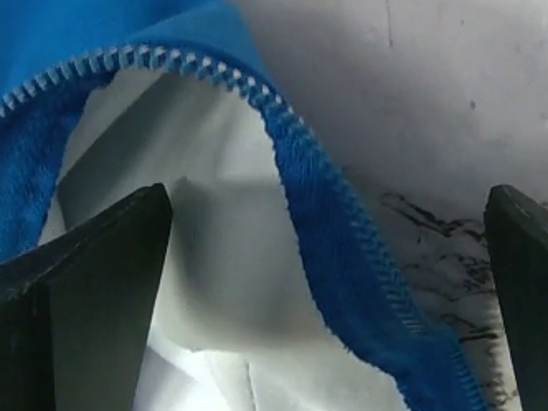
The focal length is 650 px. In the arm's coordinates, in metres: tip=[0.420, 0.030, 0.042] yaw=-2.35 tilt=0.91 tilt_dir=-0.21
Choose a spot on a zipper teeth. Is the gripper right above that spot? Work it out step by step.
Zipper teeth: pixel (152, 58)
Spot straight below the gripper: (385, 178)
Gap right in the image ≈ 0.001 m
Gap up in the image ≈ 0.035 m
Image right, in the arm's axes = (cos(yaw), sin(yaw)) = (cos(-2.35), sin(-2.35)) = (-0.703, -0.711)
Image up, in the arm's axes = (-sin(yaw), cos(yaw)) = (0.711, -0.703)
Move = gap right * image right + gap up * image up = 0.001 * (-0.703, -0.711) + 0.035 * (0.711, -0.703) = (0.024, -0.025) m
Target = tip + move = (0.420, 0.030) + (0.024, -0.025) = (0.444, 0.005) m
Distance to move = sqrt(0.024^2 + (-0.025)^2) = 0.035 m
Lined up (within 0.02 m)? 0.035 >= 0.02, so no
